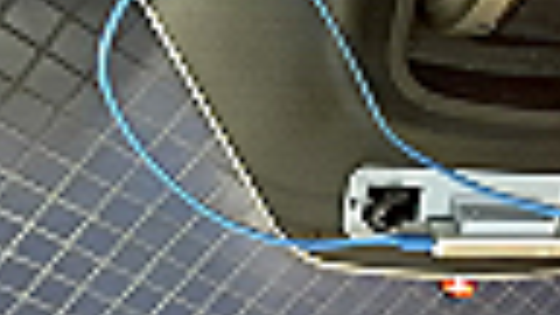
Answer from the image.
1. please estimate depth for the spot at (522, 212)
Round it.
It's 36 centimeters away.
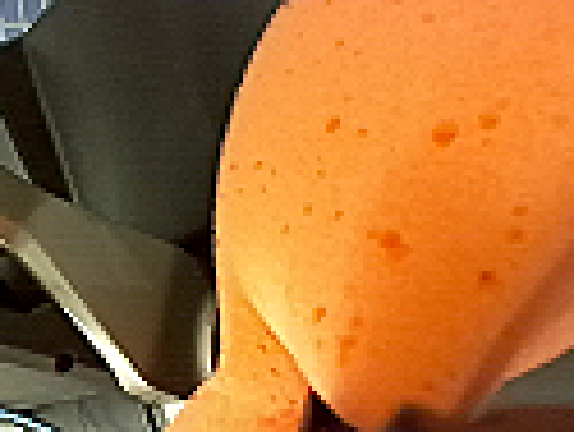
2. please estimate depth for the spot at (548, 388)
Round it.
It's 21 centimeters away.
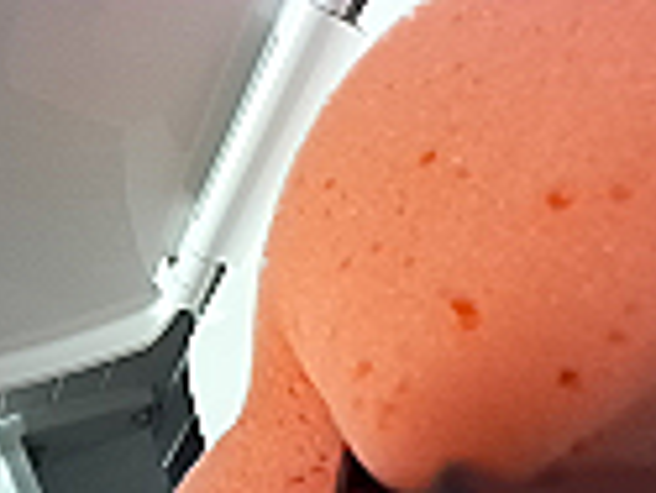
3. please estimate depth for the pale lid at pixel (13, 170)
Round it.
It's 20 centimeters away.
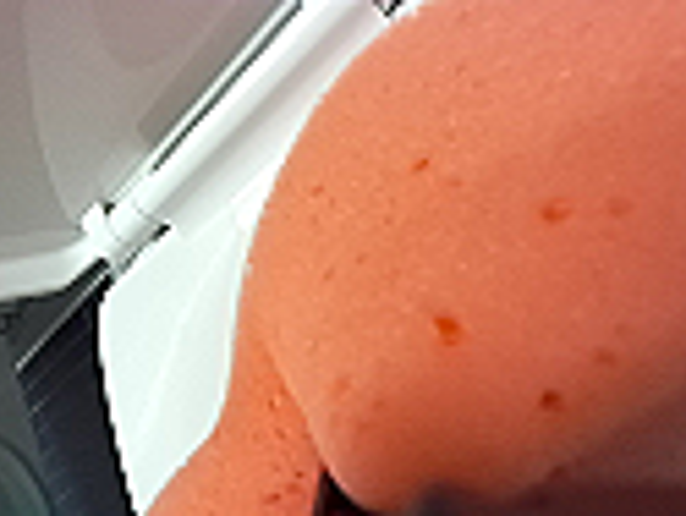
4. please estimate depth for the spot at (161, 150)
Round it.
It's 21 centimeters away.
